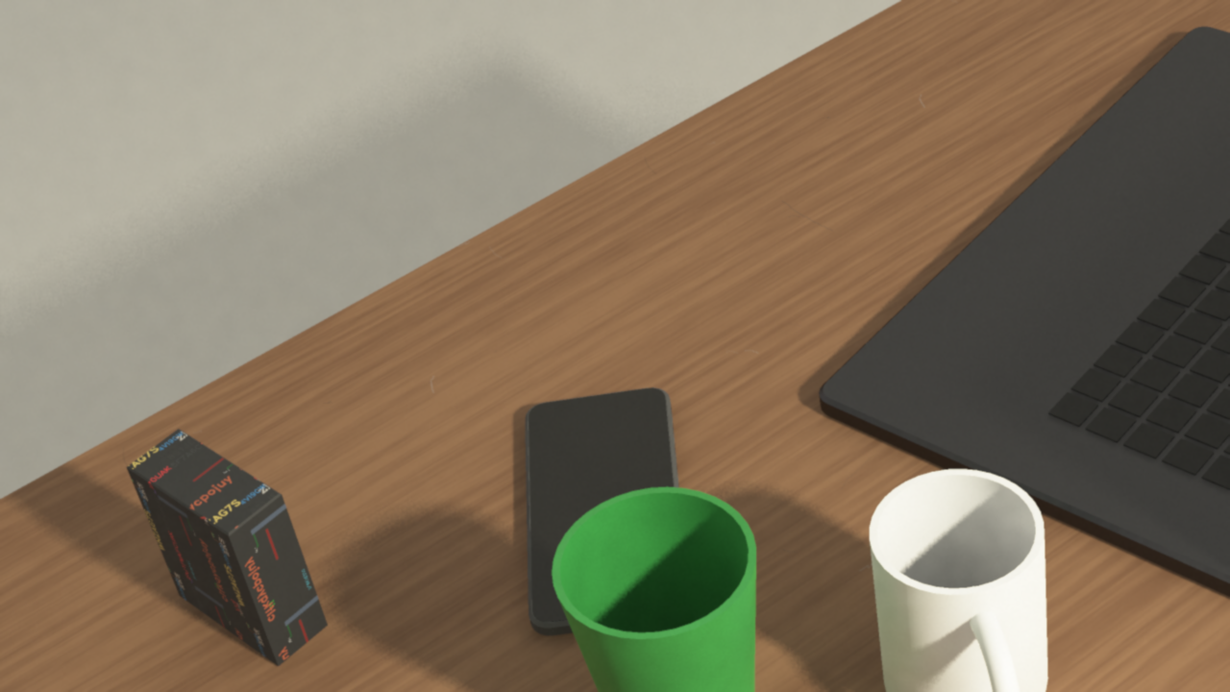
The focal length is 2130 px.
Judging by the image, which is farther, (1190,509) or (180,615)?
(180,615)

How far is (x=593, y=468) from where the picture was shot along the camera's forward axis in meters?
0.978

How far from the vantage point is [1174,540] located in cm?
88.8

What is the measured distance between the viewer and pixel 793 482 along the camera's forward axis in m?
0.964

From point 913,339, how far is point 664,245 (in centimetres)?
16.1

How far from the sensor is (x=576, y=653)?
90.6 centimetres

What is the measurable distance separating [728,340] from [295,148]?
1407mm

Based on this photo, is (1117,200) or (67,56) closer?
(1117,200)

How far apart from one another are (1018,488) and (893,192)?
0.320m

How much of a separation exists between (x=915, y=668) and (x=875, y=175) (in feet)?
1.216

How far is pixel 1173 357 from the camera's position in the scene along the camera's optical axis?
38.19 inches

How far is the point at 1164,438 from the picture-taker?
0.932 meters

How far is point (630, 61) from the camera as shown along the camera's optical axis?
240.4 centimetres

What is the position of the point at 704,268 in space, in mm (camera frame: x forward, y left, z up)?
(1089, -46, 40)

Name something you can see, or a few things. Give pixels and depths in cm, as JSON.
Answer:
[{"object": "box", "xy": [229, 545], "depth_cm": 87.8}]

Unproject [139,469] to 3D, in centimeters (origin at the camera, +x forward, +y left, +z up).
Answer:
(91.0, 20.3, -5.3)

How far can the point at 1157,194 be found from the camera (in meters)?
1.061

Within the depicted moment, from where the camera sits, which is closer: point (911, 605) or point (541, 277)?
point (911, 605)
